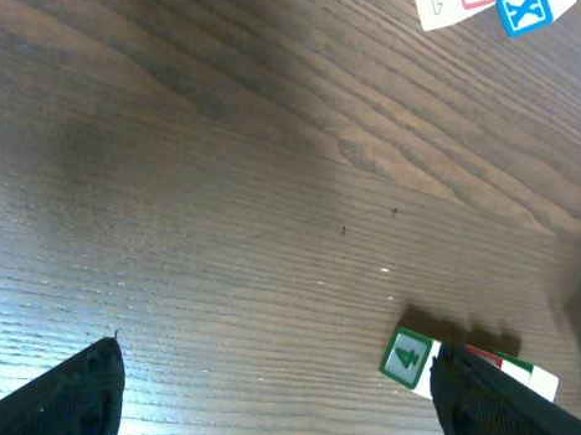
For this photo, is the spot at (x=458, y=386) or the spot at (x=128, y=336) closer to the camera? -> spot at (x=458, y=386)
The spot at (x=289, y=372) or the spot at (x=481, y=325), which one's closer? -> spot at (x=289, y=372)
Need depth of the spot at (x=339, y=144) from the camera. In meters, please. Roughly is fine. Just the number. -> 0.22
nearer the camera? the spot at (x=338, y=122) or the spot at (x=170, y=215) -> spot at (x=170, y=215)
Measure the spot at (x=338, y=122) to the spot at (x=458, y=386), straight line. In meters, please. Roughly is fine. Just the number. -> 0.16
